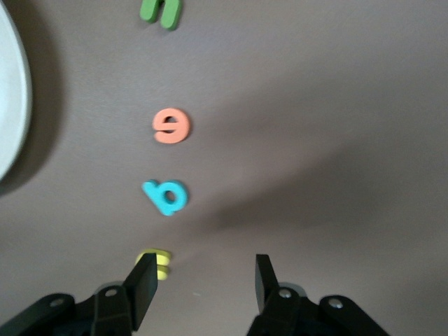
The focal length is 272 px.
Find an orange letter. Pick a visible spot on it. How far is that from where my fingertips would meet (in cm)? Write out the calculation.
Where the fingertips would meet: pixel (207, 267), depth ≈ 16.4 cm
Orange letter: pixel (171, 126), depth ≈ 19.7 cm
Forward = object depth - fingertip depth = 19.7 - 16.4 = 3.3 cm
Right of the fingertips ≈ -2.8 cm
Down from the fingertips ≈ -9.1 cm
Straight-line distance = sqrt(forward^2 + right^2 + down^2) = sqrt(3.3^2 + (-2.8)^2 + (-9.1)^2) = 10.1 cm
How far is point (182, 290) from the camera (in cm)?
23.7
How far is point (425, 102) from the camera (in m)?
0.199
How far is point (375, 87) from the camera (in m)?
0.197
